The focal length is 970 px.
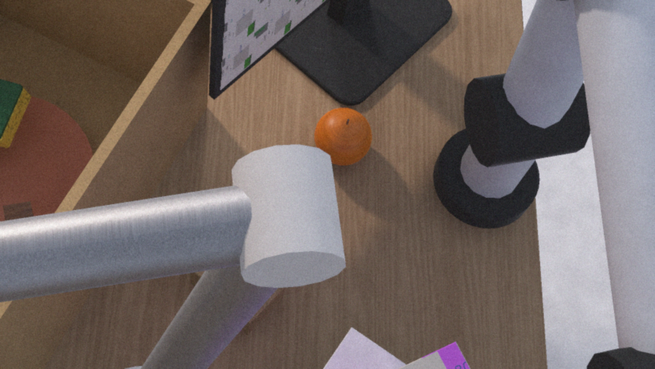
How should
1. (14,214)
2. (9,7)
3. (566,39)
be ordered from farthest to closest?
(9,7)
(14,214)
(566,39)

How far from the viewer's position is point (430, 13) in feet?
4.178

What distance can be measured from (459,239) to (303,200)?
65.7cm

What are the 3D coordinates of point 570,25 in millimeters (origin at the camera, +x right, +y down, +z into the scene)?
(216, -141, 862)

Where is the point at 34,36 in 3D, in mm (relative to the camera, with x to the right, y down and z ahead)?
(-359, -181, 1190)

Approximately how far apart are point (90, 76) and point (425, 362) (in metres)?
0.598

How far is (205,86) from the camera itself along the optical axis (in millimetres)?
1129

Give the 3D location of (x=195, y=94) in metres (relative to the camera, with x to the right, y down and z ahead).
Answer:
(-0.150, -0.102, 1.102)

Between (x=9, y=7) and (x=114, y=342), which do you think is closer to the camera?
(x=114, y=342)

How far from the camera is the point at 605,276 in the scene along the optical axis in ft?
6.042

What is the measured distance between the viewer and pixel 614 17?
0.772 meters

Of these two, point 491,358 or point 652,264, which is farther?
point 491,358

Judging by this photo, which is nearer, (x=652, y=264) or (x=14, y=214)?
(x=652, y=264)

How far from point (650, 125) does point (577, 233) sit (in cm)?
114.9

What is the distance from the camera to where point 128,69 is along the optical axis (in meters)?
1.166

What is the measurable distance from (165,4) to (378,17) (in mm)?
346

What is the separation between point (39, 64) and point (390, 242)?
47.5 centimetres

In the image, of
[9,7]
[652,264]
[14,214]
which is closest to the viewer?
[652,264]

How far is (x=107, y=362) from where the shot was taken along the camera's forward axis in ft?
3.408

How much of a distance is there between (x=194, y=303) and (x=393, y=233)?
0.515m

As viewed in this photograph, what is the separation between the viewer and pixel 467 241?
3.785ft

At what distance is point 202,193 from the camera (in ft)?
1.767

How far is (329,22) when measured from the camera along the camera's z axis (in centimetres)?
124.7
